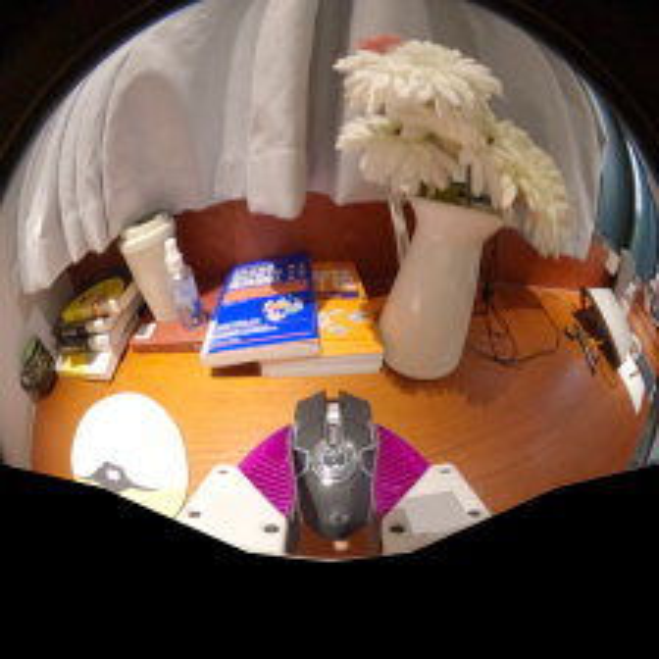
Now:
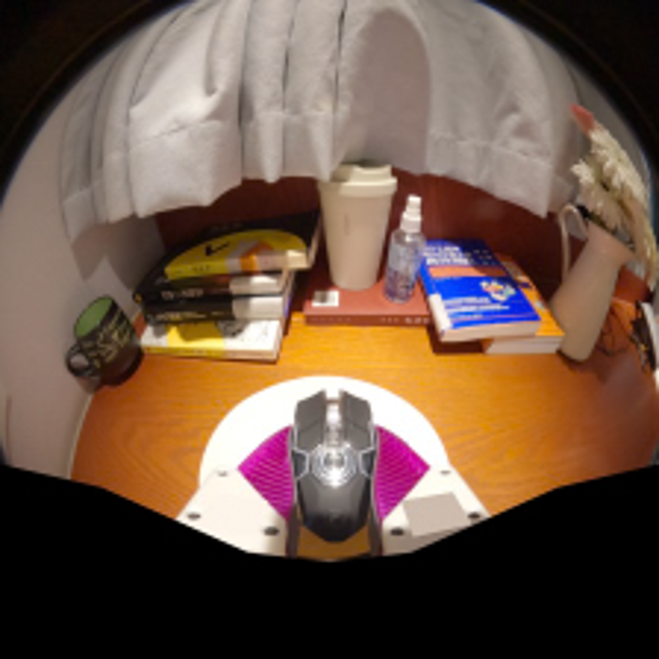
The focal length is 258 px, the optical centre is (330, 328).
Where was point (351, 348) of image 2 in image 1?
[153, 372]
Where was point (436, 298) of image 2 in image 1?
[212, 325]
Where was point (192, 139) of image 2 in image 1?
[38, 251]
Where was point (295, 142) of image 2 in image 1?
[83, 232]
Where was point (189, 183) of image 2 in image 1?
[41, 277]
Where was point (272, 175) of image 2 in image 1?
[75, 258]
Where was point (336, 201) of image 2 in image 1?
[127, 257]
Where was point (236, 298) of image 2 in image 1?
[90, 336]
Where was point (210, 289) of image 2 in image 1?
[80, 330]
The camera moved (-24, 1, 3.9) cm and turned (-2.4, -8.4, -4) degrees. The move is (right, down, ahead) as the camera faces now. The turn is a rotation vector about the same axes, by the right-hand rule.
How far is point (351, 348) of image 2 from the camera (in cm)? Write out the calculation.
Match in image 1: (153, 372)
Lens distortion: too large to triangulate
Estimated depth ~ 30.7 cm
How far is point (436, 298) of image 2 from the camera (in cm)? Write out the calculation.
Match in image 1: (212, 325)
Lens distortion: too large to triangulate
Estimated depth ~ 30.0 cm
